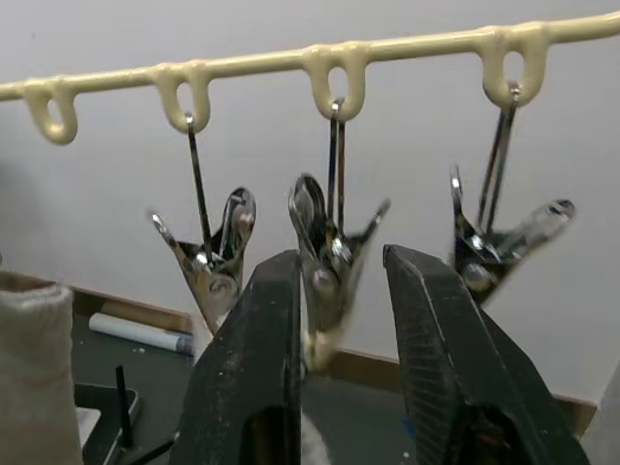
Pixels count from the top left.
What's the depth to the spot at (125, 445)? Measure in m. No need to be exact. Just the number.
0.91
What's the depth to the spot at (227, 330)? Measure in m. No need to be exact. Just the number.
0.07
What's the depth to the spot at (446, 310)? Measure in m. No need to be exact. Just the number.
0.07
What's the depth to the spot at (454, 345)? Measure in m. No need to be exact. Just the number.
0.07
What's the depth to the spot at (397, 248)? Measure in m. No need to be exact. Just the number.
0.10
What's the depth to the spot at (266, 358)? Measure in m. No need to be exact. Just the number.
0.07
